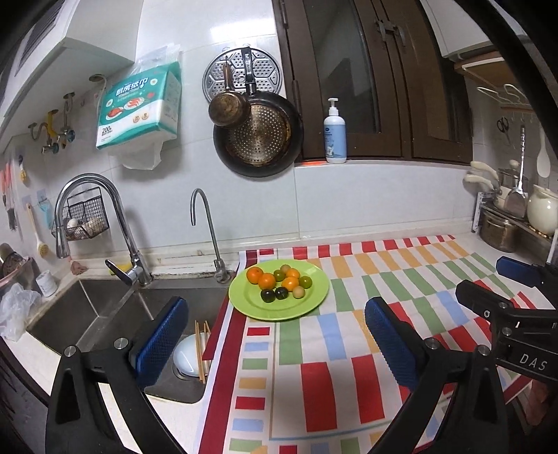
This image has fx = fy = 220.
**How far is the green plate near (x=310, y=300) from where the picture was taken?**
It's roughly 41.3 centimeters from the lens.

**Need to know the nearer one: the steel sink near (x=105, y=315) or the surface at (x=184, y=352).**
Going with the surface at (x=184, y=352).

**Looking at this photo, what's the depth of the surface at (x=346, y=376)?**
It's 25.6 centimeters away.

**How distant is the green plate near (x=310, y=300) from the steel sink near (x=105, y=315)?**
Close to 56.7 centimeters.

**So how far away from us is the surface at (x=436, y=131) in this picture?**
Close to 54.1 centimeters.

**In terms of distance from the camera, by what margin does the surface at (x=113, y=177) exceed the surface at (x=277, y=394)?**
Close to 29.8 centimeters.

